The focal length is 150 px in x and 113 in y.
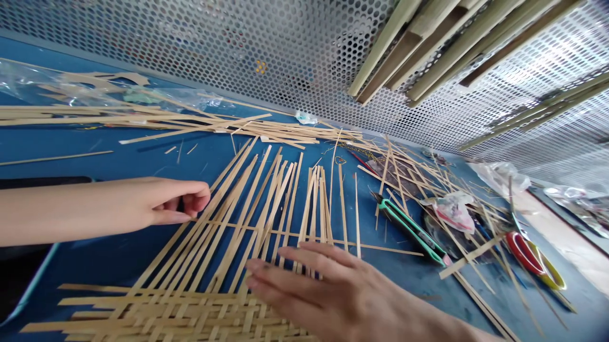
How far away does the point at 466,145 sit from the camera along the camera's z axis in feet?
1.648

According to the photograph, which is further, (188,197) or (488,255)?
(488,255)

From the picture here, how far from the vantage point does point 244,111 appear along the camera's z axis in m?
0.345

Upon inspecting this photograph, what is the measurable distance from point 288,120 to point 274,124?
0.176 feet

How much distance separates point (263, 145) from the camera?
28.6cm

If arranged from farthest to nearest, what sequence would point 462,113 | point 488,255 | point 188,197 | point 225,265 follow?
point 462,113
point 488,255
point 188,197
point 225,265

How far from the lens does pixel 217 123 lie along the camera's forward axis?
0.895 feet

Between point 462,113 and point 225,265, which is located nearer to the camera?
point 225,265

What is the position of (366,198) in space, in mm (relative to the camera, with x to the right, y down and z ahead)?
(109, 69, 275)

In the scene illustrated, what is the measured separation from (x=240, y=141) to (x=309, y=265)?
10.31 inches

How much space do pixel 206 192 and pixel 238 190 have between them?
3.7cm

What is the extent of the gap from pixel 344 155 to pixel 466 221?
0.298 metres

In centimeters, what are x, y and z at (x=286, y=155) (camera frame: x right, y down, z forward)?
(-4.0, -3.9, 28.7)

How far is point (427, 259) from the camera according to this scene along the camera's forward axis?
218 mm

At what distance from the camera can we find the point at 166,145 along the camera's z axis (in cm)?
22.7

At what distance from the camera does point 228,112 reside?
327mm

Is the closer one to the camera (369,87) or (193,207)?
(193,207)

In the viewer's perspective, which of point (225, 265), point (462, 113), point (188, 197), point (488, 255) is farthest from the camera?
point (462, 113)

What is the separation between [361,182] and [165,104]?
16.53 inches

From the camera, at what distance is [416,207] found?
1.002ft

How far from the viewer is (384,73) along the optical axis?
0.967ft

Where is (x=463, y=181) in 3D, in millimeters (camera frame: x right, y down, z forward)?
(454, 42, 433)

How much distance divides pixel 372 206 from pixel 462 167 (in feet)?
1.673
